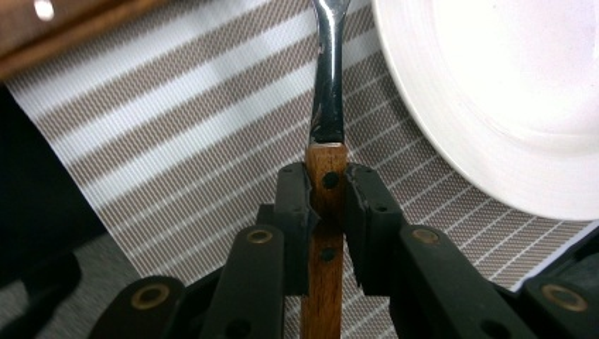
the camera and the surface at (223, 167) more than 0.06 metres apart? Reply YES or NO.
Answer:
YES
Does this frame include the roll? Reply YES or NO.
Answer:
NO
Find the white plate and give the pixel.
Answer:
(495, 91)
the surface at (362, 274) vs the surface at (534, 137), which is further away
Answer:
surface at (534, 137)
